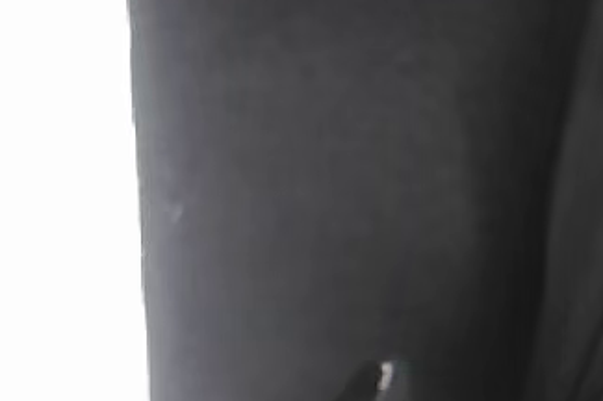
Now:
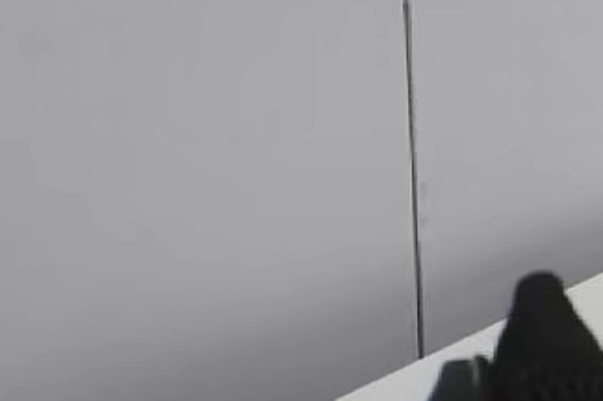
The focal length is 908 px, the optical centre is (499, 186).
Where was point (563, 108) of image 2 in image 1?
out of view
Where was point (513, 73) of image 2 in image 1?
out of view
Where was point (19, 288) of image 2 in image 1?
out of view
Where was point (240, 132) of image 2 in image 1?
out of view
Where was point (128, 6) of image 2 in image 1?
out of view
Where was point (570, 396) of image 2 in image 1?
on the gripper
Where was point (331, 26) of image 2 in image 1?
out of view
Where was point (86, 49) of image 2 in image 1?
out of view
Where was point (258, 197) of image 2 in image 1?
out of view
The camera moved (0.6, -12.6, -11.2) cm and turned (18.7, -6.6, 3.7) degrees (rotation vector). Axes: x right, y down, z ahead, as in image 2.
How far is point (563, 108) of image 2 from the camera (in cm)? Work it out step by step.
Same point in image 1: out of view, so can't triangulate
Depth by eye ≈ 83.5 cm
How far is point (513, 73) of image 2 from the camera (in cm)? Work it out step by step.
Same point in image 1: out of view, so can't triangulate
Depth by eye ≈ 77.8 cm
